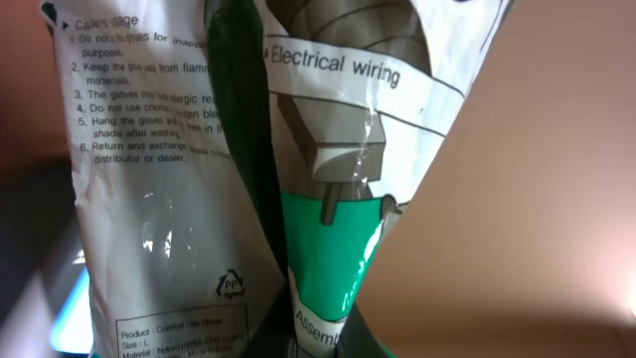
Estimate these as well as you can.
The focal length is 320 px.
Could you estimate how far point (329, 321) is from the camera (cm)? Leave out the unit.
6.5
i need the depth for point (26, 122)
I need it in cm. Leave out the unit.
18.0
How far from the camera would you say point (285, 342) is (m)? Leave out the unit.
0.063
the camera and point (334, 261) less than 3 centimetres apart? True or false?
false
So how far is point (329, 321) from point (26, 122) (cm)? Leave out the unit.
21.0
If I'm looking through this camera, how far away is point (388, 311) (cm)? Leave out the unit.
58.2
